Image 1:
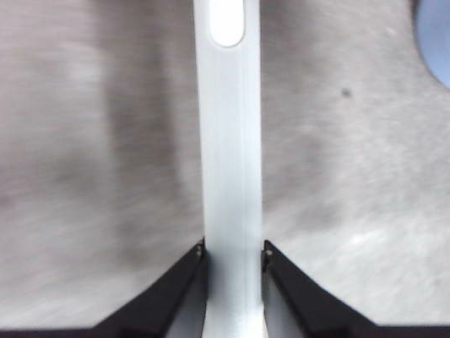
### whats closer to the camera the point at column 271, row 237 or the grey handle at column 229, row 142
the grey handle at column 229, row 142

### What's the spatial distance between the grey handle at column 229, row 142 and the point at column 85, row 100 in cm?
7.4 cm

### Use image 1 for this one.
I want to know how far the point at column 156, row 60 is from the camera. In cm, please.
15.0 cm

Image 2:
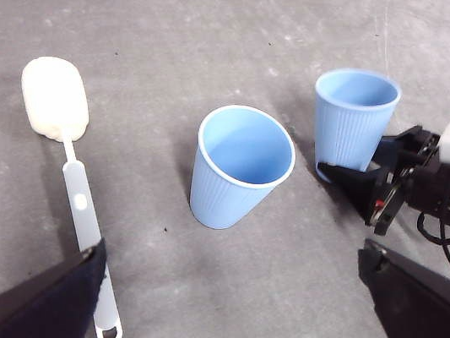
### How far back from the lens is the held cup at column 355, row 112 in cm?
36.5 cm

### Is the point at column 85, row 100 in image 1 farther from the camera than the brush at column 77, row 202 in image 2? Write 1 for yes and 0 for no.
0

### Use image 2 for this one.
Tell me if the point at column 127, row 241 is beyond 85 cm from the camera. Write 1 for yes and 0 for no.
0

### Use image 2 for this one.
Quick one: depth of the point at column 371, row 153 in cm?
41.3 cm

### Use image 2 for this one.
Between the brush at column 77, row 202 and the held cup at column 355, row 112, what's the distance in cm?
26.8 cm

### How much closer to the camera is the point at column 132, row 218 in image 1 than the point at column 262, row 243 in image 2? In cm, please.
23.5 cm

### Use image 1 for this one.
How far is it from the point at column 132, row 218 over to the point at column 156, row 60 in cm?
6.3 cm

